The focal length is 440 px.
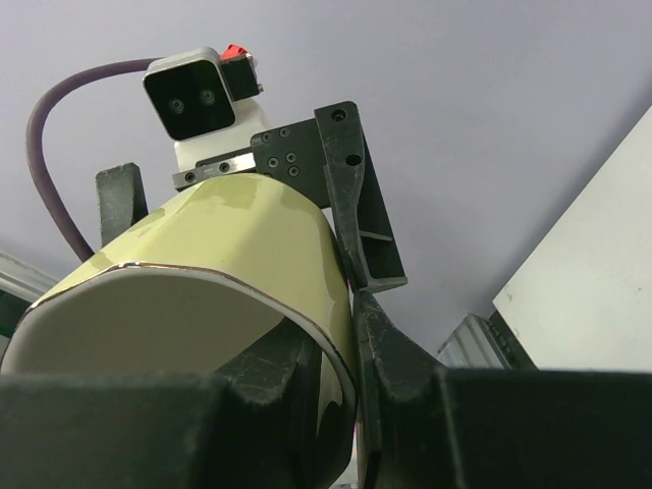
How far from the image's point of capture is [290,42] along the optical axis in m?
0.577

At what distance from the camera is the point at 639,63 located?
0.575 metres

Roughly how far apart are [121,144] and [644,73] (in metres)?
0.720

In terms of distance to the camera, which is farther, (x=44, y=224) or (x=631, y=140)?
(x=44, y=224)

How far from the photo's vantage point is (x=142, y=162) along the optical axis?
62.1 centimetres

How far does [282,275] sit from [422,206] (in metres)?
0.575

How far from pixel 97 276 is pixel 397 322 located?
67.1cm

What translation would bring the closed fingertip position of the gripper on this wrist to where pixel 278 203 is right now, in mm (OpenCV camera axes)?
(-20, -32, 0)

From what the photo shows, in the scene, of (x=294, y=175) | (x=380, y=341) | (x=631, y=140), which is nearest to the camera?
(x=380, y=341)

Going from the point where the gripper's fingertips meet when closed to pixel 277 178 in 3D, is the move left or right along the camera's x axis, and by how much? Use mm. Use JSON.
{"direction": "left", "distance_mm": 30}

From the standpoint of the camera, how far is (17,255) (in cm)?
67.8

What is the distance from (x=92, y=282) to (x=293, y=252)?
0.049 meters

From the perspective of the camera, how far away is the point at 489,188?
644mm

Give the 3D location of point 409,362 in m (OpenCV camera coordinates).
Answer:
(0.016, 0.023, 0.084)

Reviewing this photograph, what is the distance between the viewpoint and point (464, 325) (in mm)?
715

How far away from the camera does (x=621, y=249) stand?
506 mm

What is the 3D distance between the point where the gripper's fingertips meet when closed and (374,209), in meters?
0.084

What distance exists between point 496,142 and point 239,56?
1.541ft

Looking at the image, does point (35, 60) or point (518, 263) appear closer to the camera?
point (35, 60)

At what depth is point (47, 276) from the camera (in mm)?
687

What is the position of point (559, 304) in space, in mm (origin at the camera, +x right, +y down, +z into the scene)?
(303, 77, 556)

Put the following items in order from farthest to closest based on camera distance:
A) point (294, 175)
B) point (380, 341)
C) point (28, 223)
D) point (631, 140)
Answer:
point (28, 223)
point (631, 140)
point (294, 175)
point (380, 341)

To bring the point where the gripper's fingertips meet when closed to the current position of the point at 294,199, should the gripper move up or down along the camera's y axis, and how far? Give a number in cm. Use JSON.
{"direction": "up", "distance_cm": 3.5}

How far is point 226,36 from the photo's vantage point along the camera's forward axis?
0.568 meters

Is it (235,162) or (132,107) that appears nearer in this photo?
(235,162)

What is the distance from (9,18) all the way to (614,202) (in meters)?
0.798

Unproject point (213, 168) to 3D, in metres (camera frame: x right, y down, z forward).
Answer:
(-0.062, -0.042, 0.249)
